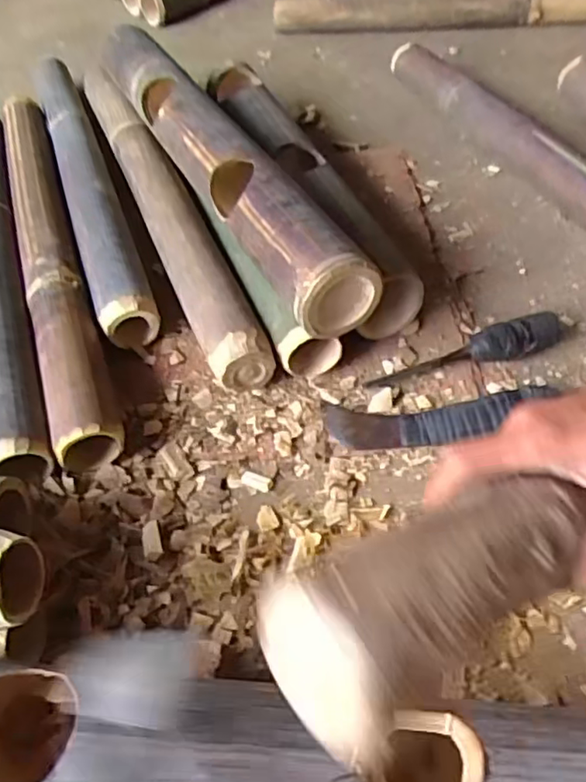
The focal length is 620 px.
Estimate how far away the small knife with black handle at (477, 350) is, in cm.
60.2
